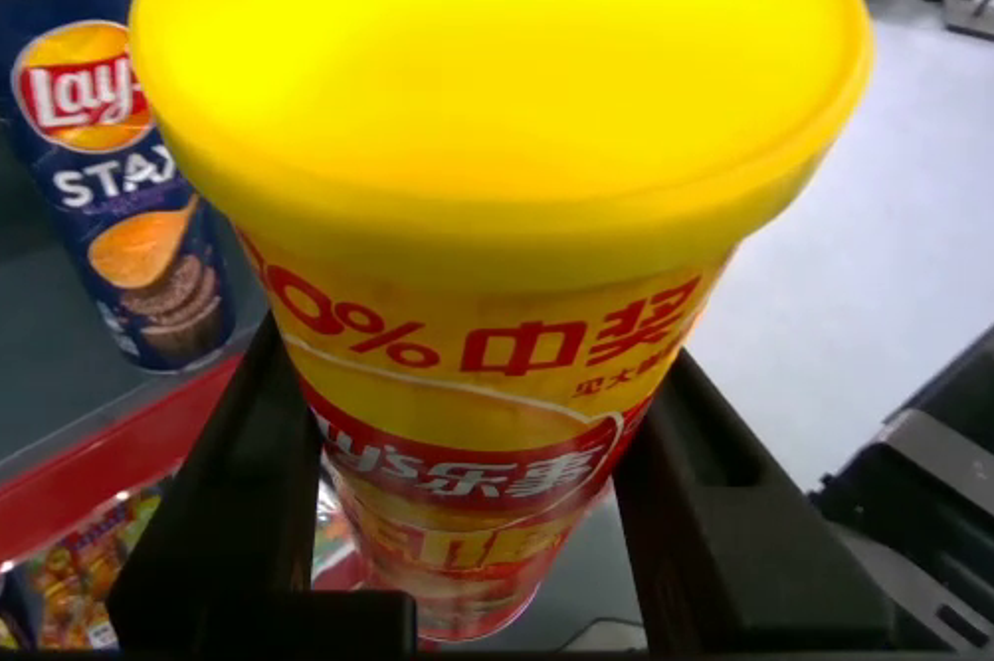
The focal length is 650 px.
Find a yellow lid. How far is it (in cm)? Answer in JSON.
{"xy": [478, 117], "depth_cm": 4.7}
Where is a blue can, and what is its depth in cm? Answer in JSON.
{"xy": [38, 0], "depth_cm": 19.6}
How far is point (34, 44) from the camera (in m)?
0.20
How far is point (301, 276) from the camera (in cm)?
5.5
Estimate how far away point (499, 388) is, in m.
0.06
